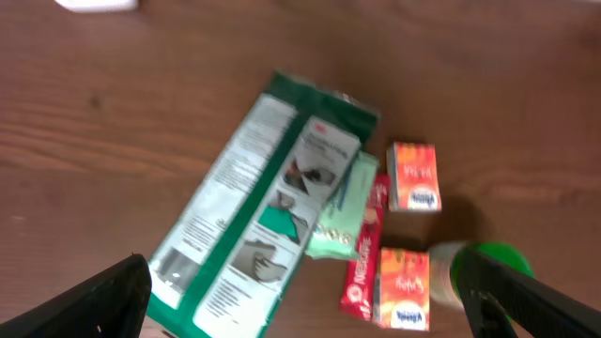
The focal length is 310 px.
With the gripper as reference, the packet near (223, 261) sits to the left.
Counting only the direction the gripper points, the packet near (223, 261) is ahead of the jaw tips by 6.2 inches.
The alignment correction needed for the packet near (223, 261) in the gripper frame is 2.8 inches left and 5.2 inches down.
